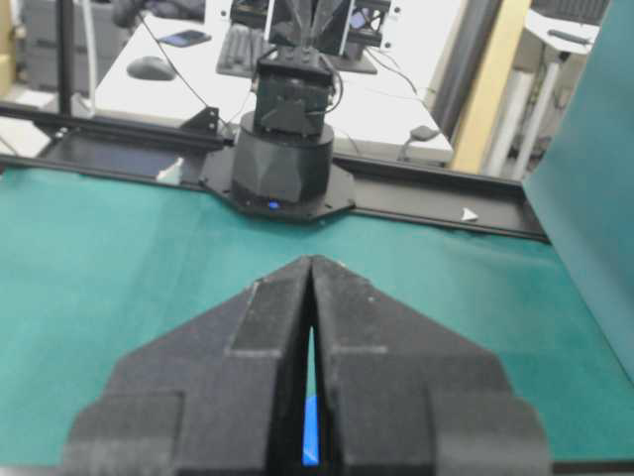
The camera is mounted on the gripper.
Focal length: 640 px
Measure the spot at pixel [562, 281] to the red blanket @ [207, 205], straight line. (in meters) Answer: not in view
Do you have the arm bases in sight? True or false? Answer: true
